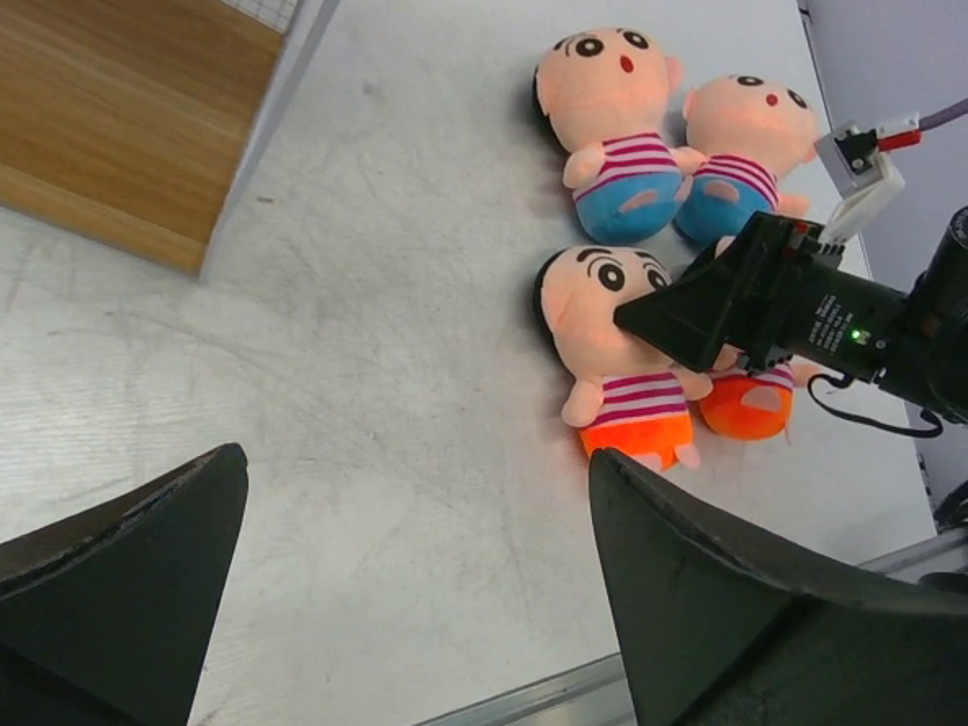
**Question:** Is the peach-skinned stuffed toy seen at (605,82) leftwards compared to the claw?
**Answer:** No

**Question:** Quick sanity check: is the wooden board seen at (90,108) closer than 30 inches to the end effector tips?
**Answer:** Yes

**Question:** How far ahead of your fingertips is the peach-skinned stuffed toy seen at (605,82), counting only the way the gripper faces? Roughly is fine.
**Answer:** ~40 centimeters

